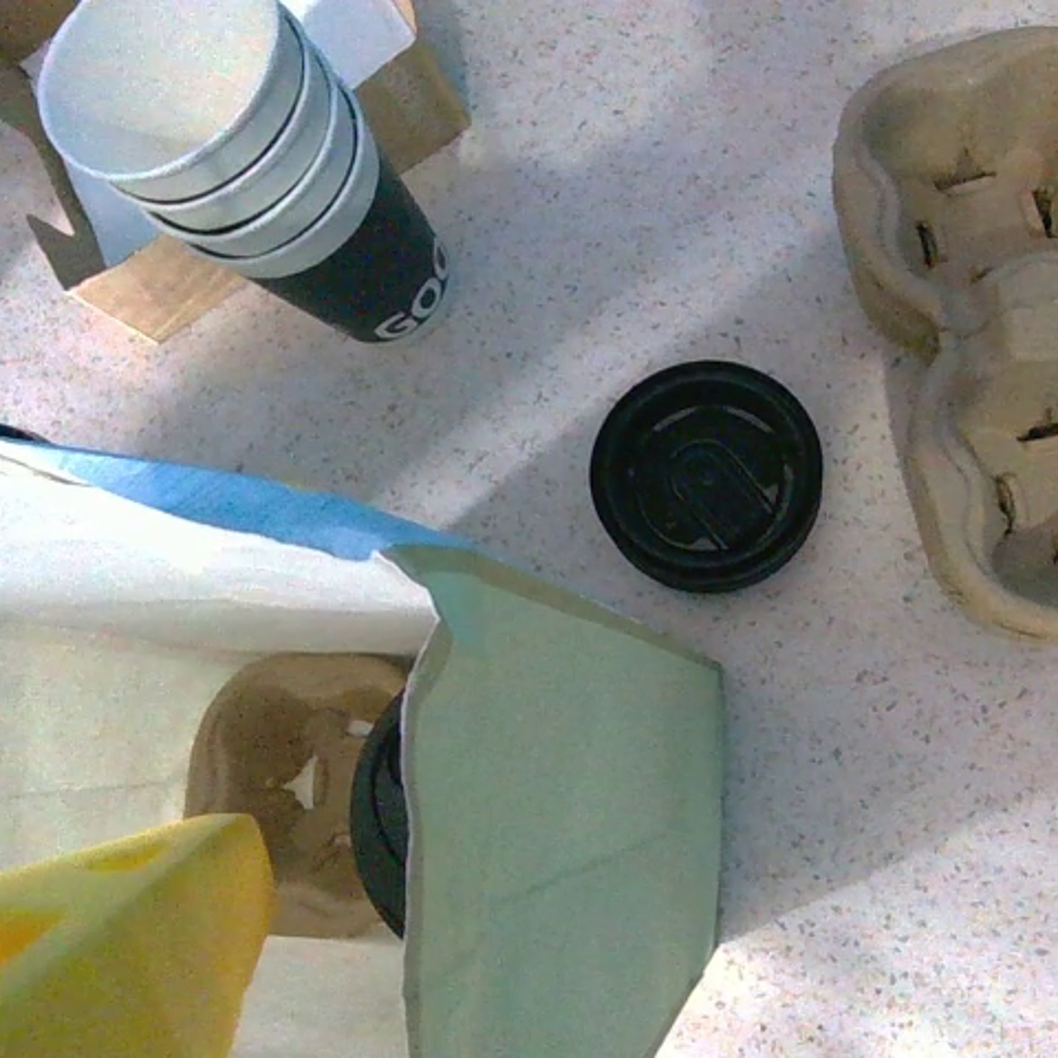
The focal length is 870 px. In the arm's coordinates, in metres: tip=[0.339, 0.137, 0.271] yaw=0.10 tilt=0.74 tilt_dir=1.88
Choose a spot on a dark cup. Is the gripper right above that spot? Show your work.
Dark cup: pixel (382, 276)
Going straight down, the gripper lands at: (795, 794)
Error right in the picture ≈ -0.160 m
Error up in the picture ≈ 0.212 m
Picture right, in the arm's axes = (cos(yaw), sin(yaw)) = (cos(0.10), sin(0.10)) = (0.995, 0.100)
Picture up, in the arm's axes = (-sin(yaw), cos(yaw)) = (-0.100, 0.995)
Move = error right × picture right + error up × picture up = -0.160 × (0.995, 0.100) + 0.212 × (-0.100, 0.995) = (-0.180, 0.195) m
Goal = tip + move = (0.339, 0.137) + (-0.180, 0.195) = (0.159, 0.332) m
Distance to move = √((-0.180)² + 0.195²) = 0.265 m
Lined up (within 0.02 m)? 0.265 ≥ 0.02, so no
